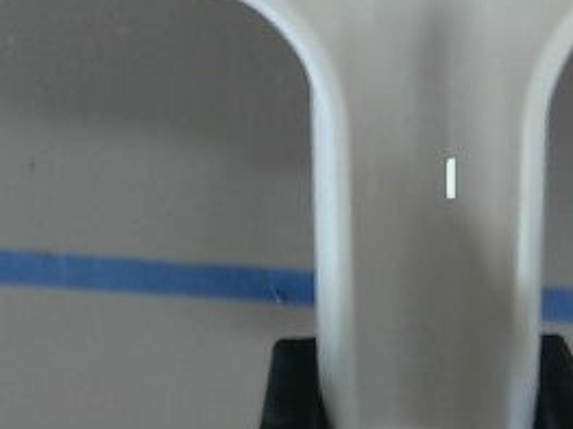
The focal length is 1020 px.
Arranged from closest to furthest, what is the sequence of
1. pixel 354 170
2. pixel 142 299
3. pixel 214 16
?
pixel 354 170 < pixel 214 16 < pixel 142 299

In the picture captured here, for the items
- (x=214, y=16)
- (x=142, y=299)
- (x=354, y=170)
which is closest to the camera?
(x=354, y=170)

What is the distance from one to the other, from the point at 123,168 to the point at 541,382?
150mm

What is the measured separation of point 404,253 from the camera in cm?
15.0

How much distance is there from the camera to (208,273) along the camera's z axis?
0.885ft

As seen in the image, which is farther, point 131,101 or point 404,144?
point 131,101

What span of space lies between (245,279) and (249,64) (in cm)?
5.7

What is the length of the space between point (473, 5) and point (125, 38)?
0.12m

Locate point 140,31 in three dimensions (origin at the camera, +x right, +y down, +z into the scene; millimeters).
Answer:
(-36, -45, 251)

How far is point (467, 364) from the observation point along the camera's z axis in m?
0.15

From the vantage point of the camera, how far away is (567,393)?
0.435ft

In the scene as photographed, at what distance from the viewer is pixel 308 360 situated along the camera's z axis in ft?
0.48

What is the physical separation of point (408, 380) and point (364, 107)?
1.60 inches

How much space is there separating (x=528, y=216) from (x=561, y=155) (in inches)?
4.68

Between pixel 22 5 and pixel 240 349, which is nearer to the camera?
pixel 22 5

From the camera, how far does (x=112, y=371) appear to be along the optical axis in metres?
0.28

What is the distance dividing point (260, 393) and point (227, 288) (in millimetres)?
31

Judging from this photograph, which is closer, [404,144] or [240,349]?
[404,144]

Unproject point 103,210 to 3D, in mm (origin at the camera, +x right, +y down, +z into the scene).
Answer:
(-47, -1, 266)

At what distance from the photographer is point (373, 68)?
0.15 metres

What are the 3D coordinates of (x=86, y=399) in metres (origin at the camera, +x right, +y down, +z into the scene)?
(-0.054, 0.050, 0.283)

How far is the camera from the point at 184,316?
27.4cm

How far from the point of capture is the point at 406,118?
15.1 centimetres
